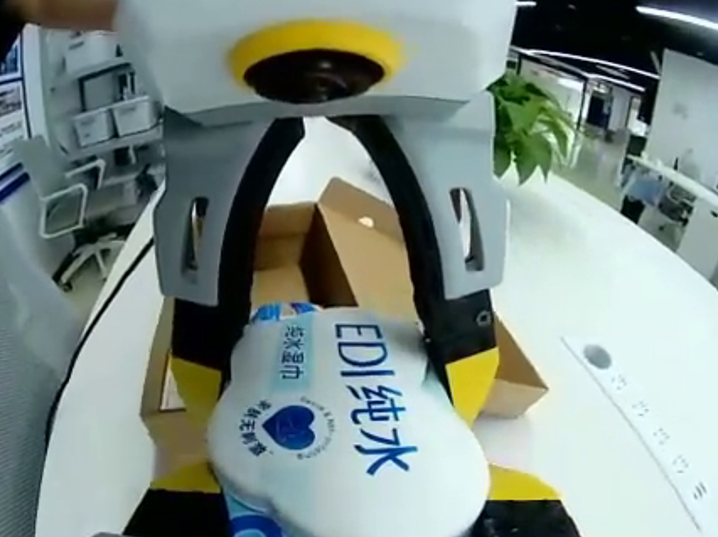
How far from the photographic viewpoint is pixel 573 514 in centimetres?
19.3

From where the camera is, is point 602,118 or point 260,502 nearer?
point 260,502

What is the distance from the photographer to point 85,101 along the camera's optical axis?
1.87 metres

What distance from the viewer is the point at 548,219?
2.265 feet

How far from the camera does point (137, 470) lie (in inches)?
8.36

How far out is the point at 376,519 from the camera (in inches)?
2.33

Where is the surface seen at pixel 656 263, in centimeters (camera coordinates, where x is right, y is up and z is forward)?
(65.1, 2.9, 58.1)

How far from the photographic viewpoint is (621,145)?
165.58 inches

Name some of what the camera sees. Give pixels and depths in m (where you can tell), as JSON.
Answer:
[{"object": "white table", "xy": [641, 423], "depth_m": 0.260}, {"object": "soft white-and-blue wet-wipe pack", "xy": [342, 448], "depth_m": 0.074}, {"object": "open brown cardboard shoe box", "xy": [354, 229]}]

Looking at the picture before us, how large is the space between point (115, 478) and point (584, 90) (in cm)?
693.7

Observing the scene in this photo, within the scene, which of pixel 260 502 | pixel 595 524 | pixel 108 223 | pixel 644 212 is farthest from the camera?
pixel 644 212

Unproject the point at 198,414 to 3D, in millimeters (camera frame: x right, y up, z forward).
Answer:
(-61, -54, 117)

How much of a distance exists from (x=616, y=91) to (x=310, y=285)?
6566mm

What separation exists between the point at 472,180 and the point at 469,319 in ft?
0.14

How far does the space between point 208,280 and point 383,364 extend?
6.1cm

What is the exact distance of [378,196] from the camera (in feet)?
2.35

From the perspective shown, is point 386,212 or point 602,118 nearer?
point 386,212

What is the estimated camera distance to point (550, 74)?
15.968 ft
